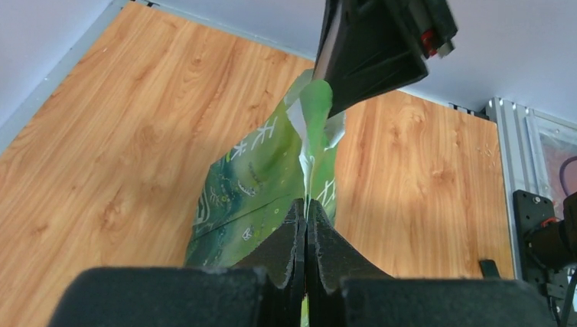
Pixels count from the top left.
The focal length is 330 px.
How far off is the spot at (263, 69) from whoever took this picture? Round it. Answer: 57 centimetres.
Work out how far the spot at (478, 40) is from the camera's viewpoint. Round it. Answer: 56 centimetres.
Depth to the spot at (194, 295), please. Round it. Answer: 3 centimetres.
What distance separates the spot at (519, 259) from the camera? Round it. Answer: 48 centimetres.
